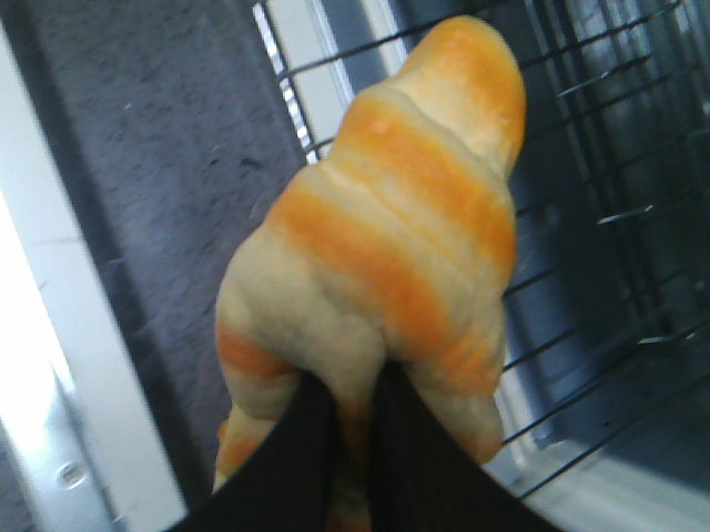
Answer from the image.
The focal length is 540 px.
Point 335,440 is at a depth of 8.2 cm.
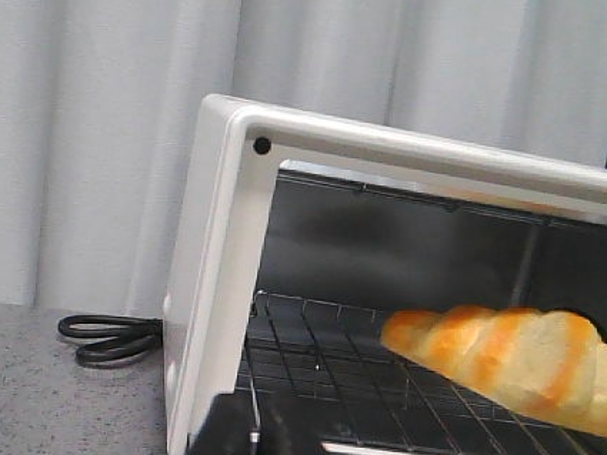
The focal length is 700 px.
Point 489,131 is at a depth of 55.6 cm.
